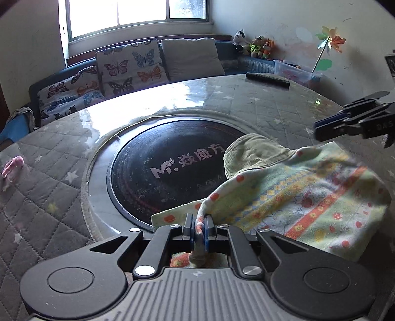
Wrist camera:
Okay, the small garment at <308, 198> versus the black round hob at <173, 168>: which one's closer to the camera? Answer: The small garment.
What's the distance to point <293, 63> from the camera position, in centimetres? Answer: 145.1 cm.
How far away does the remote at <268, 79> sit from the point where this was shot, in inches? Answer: 21.7 in.
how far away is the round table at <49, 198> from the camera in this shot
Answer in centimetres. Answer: 19.5 cm.
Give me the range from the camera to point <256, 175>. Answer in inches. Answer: 7.5 in.
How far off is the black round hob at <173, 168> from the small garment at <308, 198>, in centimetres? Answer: 17.2 cm.
